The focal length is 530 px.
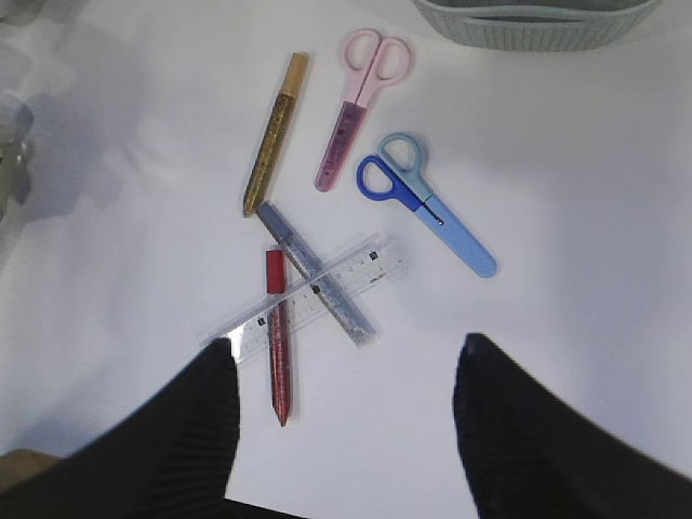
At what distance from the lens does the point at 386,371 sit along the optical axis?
0.387 meters

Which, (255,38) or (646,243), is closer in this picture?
(646,243)

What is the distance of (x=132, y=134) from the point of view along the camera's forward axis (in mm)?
454

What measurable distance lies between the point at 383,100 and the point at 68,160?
286mm

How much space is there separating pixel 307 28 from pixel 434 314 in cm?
23.7

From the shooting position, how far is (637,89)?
345mm

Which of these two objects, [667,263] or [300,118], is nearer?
[667,263]

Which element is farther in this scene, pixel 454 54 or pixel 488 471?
pixel 454 54

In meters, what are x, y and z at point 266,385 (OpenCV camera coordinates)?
(-0.063, 0.113, 0.412)

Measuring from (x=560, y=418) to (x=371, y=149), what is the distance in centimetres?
32.6

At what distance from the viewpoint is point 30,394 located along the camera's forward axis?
47.7 cm

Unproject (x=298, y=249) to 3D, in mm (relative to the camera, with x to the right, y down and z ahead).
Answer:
(-37, 8, 401)

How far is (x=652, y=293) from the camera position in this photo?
340 millimetres

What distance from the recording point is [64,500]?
0.062m

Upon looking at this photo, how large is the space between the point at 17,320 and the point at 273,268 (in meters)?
0.260

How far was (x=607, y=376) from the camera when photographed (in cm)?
34.6

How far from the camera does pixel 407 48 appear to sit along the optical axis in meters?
0.388
